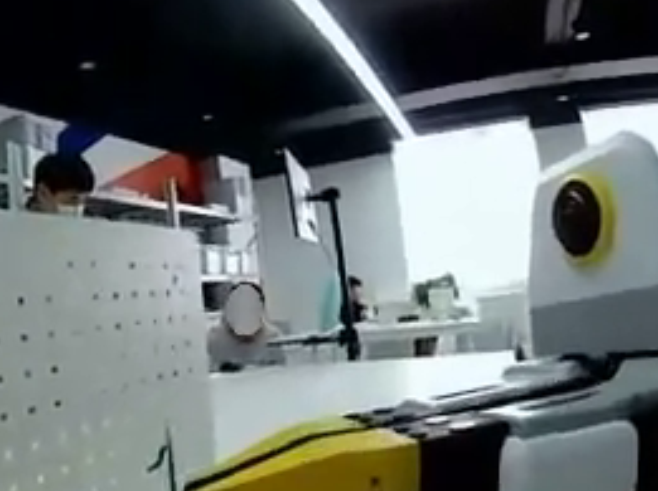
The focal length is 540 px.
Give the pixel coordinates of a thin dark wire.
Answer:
(167,459)

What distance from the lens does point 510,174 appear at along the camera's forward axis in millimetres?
5583

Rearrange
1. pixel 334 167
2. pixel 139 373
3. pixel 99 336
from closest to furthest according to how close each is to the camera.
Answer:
pixel 99 336, pixel 139 373, pixel 334 167

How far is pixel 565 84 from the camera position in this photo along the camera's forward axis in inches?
205.04

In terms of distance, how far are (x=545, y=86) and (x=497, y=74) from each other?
0.717m

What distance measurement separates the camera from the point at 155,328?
0.458m

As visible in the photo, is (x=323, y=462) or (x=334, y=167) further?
(x=334, y=167)

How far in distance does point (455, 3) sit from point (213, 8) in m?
1.795

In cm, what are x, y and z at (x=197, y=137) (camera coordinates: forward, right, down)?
(504.6, -124.2, -107.1)

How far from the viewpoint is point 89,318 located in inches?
14.86

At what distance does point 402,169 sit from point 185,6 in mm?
3466

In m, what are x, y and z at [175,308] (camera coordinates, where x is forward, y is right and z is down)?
(0.495, -0.147, 0.060)

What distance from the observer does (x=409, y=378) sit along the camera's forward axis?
5.317ft

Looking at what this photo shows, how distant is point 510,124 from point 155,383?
589.5 centimetres

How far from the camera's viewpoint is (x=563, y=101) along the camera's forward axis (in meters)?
5.248

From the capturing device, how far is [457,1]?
359.2cm

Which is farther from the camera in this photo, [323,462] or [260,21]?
[260,21]

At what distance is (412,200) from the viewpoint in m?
5.844
